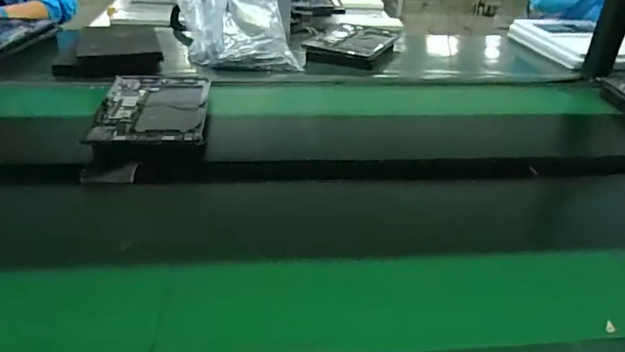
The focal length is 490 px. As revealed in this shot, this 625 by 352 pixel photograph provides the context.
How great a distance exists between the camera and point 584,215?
1.050m

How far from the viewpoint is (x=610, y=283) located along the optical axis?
101.2 centimetres

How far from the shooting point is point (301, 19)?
4.498 ft

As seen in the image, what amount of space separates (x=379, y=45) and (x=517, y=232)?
523mm

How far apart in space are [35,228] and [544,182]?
966 mm

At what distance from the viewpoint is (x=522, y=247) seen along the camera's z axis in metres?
1.109

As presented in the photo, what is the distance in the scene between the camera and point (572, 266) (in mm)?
1063

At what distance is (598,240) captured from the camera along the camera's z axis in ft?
3.422

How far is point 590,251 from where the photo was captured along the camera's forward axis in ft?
3.455

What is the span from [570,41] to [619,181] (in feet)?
1.169

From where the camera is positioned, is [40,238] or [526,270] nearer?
[40,238]

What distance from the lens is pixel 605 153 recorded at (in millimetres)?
983

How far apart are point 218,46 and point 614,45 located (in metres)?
0.797

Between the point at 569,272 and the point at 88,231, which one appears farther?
the point at 569,272

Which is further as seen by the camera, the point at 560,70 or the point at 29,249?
the point at 560,70

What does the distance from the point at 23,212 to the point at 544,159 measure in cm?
97.2

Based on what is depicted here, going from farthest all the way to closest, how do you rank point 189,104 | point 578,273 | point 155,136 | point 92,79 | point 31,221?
point 578,273
point 92,79
point 189,104
point 155,136
point 31,221

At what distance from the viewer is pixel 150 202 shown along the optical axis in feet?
2.201

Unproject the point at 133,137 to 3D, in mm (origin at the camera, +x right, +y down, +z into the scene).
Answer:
(-255, -55, 706)

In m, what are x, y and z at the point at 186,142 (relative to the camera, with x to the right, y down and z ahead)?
(-0.180, -0.048, 0.709)

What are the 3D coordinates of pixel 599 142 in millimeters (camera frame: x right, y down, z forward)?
(572, -66, 987)

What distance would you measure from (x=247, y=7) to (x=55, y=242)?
0.663m

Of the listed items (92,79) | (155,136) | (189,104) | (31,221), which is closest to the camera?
(31,221)
